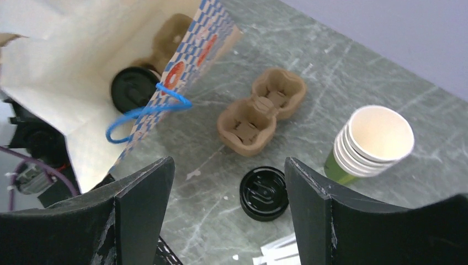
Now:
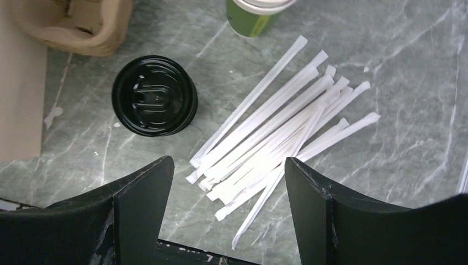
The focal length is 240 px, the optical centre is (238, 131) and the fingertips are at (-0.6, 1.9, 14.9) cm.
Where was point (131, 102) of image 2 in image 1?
[248, 187]
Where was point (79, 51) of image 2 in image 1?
[235, 149]
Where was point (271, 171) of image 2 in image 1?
out of view
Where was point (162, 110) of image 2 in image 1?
[265, 201]
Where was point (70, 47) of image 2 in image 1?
[234, 145]
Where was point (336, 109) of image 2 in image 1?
out of view
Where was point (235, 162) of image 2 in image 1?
out of view
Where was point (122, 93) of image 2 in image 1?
[248, 180]
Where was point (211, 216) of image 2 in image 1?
out of view
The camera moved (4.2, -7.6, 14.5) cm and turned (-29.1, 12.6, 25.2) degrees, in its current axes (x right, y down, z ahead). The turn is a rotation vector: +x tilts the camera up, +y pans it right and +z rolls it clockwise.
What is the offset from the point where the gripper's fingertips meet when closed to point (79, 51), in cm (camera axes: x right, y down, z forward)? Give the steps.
Same point in image 1: (235, 149)
Lens distortion: small
Corrected for the turn = (235, 149) rotated by (29.1, -12.6, -25.2) degrees = (159, 35)
Disparity in x = 159 − 79 = 80 px
Pixels from centre = 159 − 238 = -79 px
Depth = (focal length × move right − pixels from centre × move ahead) / disparity = (240 × 4.2 − (-79) × 14.5) / 80 = (1008 − (-1145.5)) / 80 = 2153.5 / 80 = 26.9 cm
Right of the camera ≈ -18.0 cm
Down from the camera ≈ -9.1 cm
Offset = (right, down, depth) − fingertips = (-18.0, -9.1, 26.9) − (-0.6, 1.9, 14.9) = (-17.4, -11.0, 12.0) cm
Between the fingers? no
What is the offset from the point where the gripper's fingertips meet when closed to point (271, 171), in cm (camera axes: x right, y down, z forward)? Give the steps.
Same point in image 1: out of view, so can't triangulate
Depth by eye ≈ 33.4 cm
Right of the camera = (x − centre x) × depth / focal length = (271 − 238) × 33.4 / 240 = 4.6 cm
Down from the camera = (y − centre y) × depth / focal length = (171 − 131) × 33.4 / 240 = 5.6 cm
Offset = (right, down, depth) − fingertips = (4.6, 5.6, 33.4) − (-0.6, 1.9, 14.9) = (5.2, 3.7, 18.5) cm
Between the fingers? no
